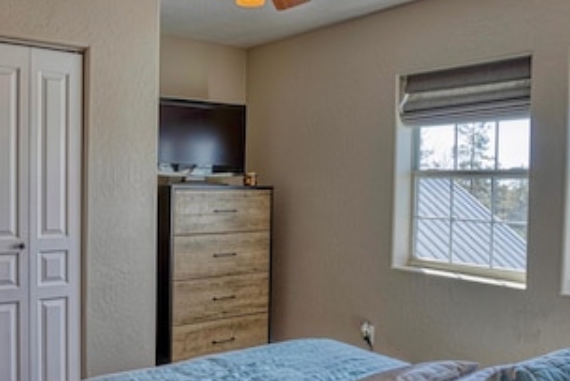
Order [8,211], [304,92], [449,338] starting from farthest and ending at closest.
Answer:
[304,92], [449,338], [8,211]

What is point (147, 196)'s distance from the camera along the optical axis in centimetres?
351

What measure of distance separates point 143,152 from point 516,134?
2082 mm

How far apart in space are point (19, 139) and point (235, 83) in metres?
2.17

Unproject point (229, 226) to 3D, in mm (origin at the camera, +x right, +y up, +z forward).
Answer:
(-393, -248, 4139)

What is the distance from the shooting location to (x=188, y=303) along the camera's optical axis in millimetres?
3896

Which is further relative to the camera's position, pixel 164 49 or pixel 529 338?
pixel 164 49

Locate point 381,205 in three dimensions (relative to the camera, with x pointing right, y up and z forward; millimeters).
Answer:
(594, -99, 3932)

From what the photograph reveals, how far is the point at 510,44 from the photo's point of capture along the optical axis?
11.0ft

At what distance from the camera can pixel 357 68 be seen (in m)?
4.09

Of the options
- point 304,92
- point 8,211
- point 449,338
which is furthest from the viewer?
point 304,92

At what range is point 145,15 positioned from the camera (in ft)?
11.4

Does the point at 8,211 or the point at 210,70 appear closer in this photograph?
the point at 8,211

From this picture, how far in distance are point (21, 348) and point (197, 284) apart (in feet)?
4.07

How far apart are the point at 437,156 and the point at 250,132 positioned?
5.31ft

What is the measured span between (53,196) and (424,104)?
224 centimetres

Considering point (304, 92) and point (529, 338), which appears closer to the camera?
point (529, 338)

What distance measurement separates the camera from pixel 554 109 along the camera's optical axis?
320 centimetres

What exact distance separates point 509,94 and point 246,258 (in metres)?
1.95

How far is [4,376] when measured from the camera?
9.79ft

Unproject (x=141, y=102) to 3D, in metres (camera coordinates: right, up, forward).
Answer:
(-0.85, 0.52, 3.47)

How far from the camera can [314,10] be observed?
3891 millimetres

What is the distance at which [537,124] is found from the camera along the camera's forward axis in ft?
10.7
